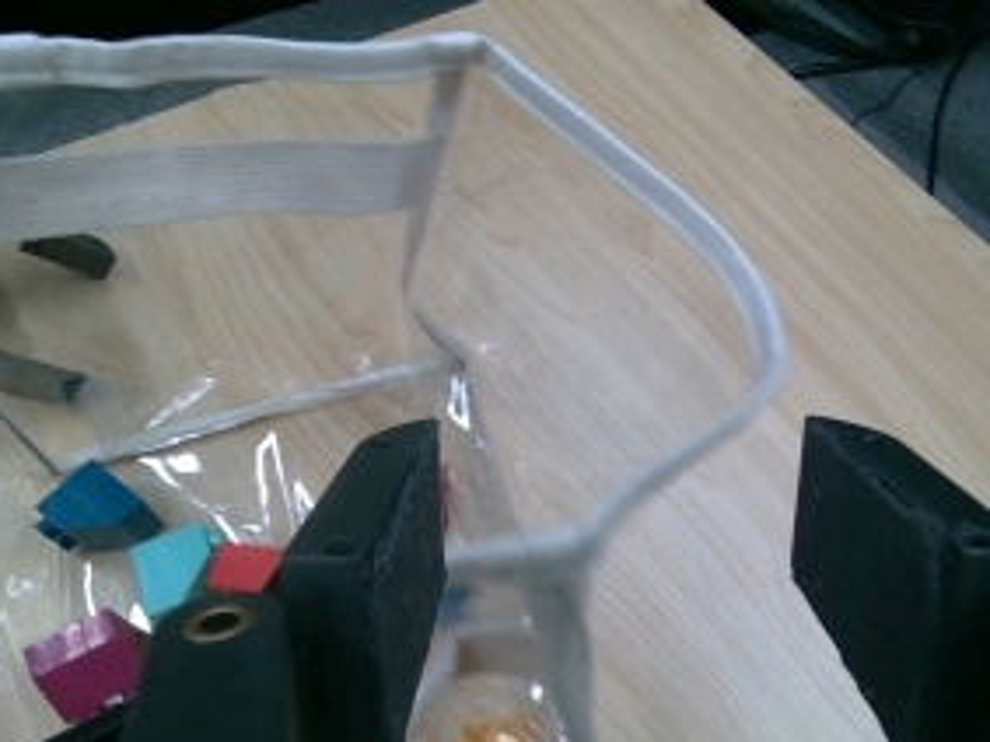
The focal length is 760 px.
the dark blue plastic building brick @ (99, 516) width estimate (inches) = 1.4
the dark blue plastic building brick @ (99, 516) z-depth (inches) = 12.3
